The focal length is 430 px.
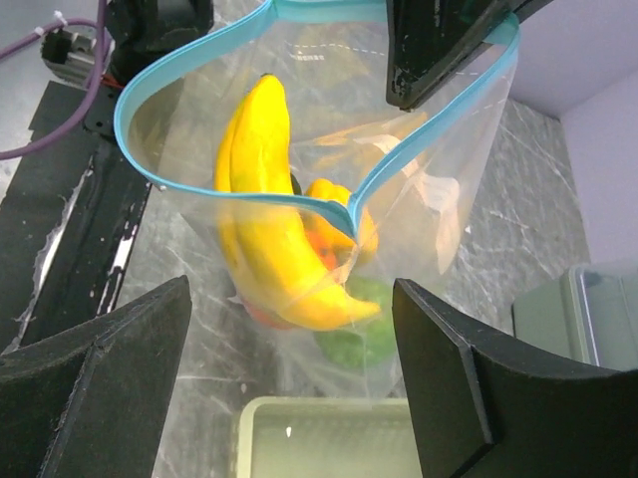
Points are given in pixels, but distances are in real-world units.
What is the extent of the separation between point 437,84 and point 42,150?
39.2 centimetres

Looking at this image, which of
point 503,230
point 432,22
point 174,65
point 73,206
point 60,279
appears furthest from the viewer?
point 503,230

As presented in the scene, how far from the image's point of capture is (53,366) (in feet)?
0.24

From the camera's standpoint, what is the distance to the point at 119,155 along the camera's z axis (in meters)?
0.45

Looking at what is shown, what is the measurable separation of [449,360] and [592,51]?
874mm

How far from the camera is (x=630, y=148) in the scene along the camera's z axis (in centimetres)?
74.3

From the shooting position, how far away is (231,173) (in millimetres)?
234

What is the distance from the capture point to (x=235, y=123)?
0.798 feet

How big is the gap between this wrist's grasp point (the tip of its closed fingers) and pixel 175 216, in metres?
0.34

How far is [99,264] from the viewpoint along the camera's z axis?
15.80 inches

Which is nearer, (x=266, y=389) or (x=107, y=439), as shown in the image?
(x=107, y=439)

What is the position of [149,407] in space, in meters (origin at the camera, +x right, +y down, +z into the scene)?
(-0.045, 0.044, 0.112)

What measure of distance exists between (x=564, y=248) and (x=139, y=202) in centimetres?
66.1

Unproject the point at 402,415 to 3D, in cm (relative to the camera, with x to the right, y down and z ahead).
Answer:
(9.2, 19.6, 48.1)

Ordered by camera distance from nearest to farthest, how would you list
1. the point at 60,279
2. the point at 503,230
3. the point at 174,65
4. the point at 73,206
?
the point at 174,65 < the point at 60,279 < the point at 73,206 < the point at 503,230

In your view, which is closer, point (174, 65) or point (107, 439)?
point (107, 439)

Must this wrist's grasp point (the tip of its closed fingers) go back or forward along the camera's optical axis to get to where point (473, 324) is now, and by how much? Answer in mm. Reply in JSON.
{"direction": "back", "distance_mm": 47}

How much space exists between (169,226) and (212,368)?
0.498 feet

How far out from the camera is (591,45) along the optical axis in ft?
2.44

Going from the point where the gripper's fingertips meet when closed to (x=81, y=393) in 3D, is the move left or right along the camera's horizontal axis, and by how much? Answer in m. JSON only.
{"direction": "left", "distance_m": 0.034}

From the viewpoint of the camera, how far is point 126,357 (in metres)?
0.10

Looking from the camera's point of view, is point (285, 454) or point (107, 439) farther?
point (285, 454)

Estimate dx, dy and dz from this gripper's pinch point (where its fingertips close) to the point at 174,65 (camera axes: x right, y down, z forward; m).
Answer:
(-0.059, -0.100, 0.052)

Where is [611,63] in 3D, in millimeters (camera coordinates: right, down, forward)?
(521, -313, 775)

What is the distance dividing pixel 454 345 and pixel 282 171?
165mm

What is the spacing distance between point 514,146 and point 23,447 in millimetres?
836

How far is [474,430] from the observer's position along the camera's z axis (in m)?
0.08
